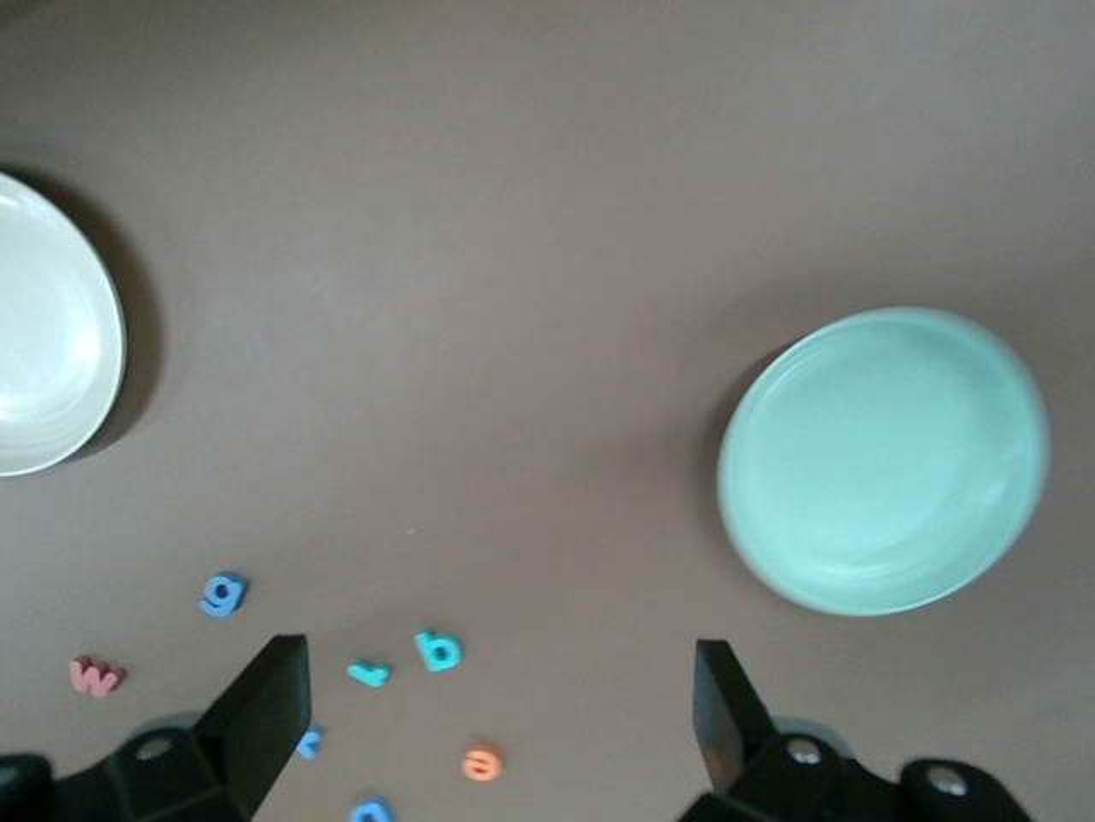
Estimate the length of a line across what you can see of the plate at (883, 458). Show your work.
Actual span ≈ 19.5 cm
Edges: (814, 335), (953, 590)
Apparent span = √((953 - 814)² + (590 - 335)²) = 290 px
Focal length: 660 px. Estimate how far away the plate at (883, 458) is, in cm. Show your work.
Depth = focal length × actual span / apparent span = 660 × 19.5 / 290 = 44.4 cm
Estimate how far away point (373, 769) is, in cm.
50.4
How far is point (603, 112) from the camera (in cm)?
39.9
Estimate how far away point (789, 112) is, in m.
0.394
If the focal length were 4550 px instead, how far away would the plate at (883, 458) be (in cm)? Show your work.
Depth = focal length × actual span / apparent span = 4550 × 19.5 / 290 = 305.9 cm
